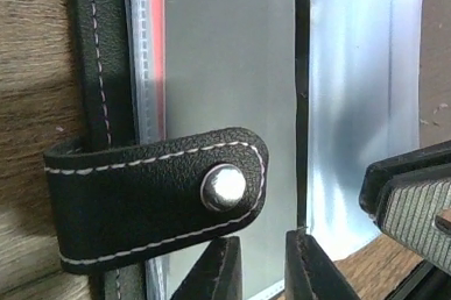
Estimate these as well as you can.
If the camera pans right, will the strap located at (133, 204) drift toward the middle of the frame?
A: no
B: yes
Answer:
A: no
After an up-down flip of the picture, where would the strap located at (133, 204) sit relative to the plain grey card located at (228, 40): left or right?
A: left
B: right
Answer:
A: left
